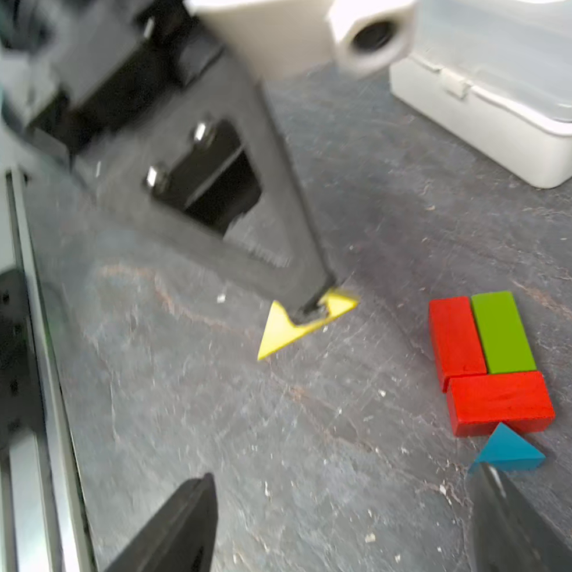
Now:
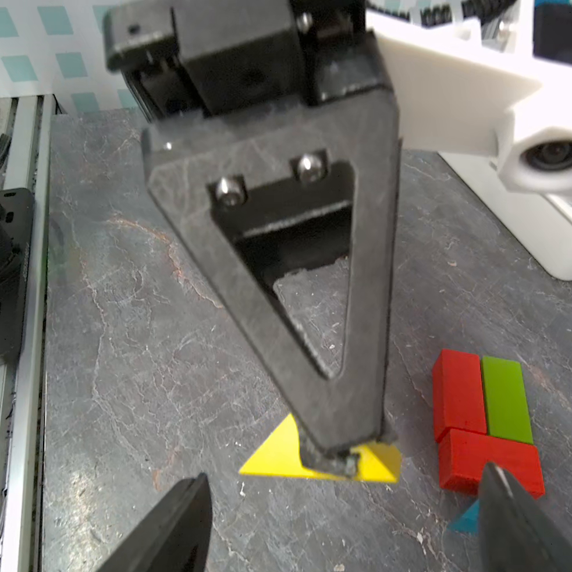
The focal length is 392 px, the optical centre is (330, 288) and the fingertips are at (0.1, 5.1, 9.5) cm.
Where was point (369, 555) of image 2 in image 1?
[397, 519]
